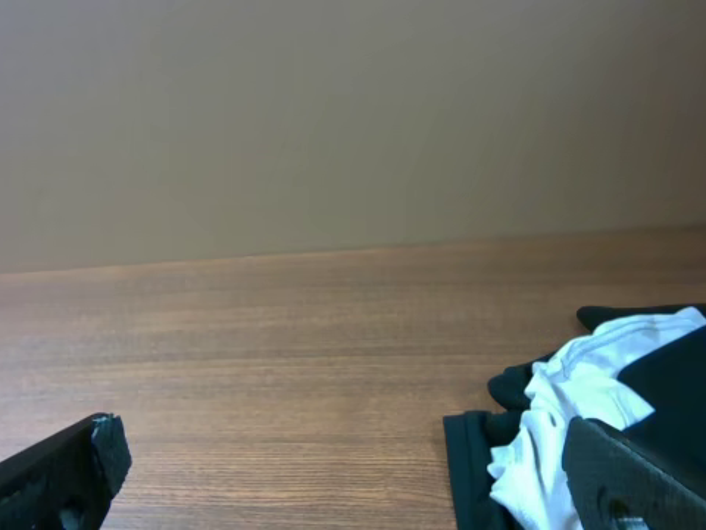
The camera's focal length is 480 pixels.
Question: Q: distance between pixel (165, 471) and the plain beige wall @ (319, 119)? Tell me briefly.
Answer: The estimated distance from the plain beige wall @ (319, 119) to pixel (165, 471) is 15.9 inches.

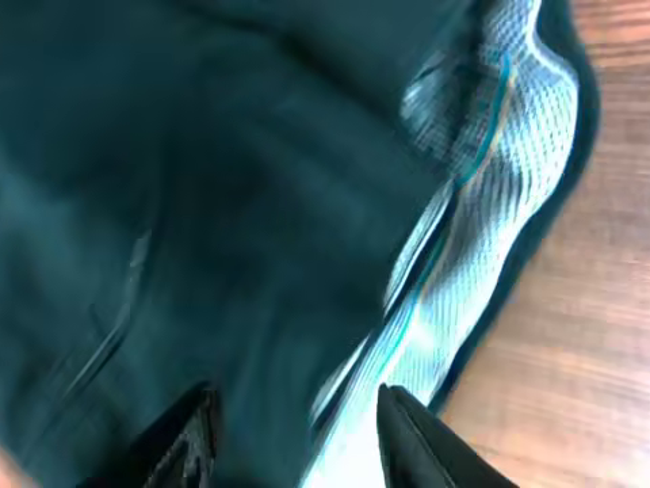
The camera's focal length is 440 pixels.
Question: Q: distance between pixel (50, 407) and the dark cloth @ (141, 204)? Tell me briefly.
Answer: The estimated distance from the dark cloth @ (141, 204) to pixel (50, 407) is 5.6 inches.

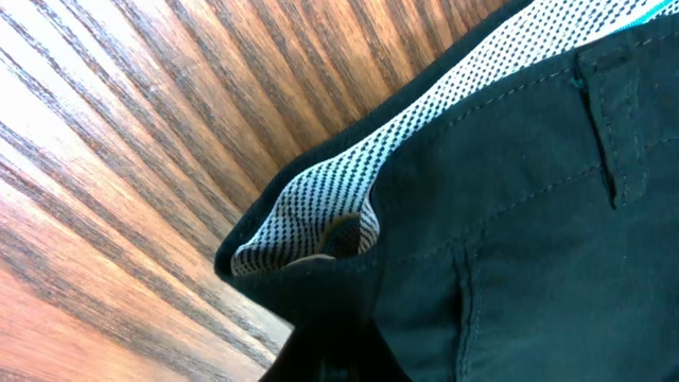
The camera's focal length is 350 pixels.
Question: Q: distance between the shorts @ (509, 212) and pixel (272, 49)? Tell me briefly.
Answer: The estimated distance from pixel (272, 49) to the shorts @ (509, 212) is 3.3 inches.

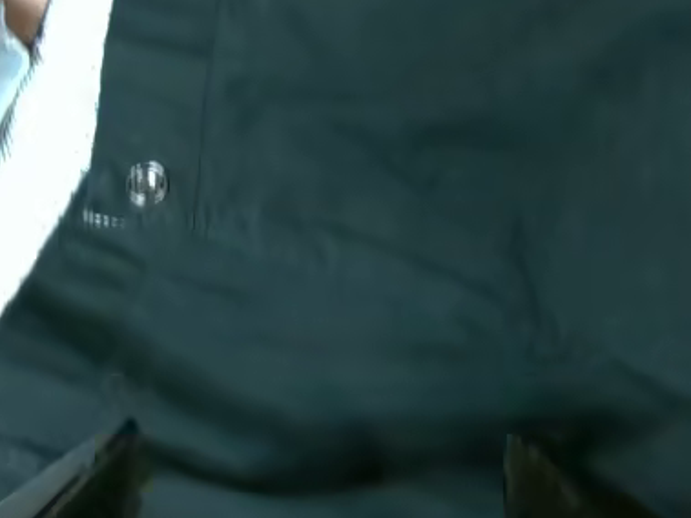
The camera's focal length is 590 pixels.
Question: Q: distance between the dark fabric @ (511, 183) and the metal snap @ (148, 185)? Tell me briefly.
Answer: The estimated distance from the metal snap @ (148, 185) to the dark fabric @ (511, 183) is 6.1 inches.

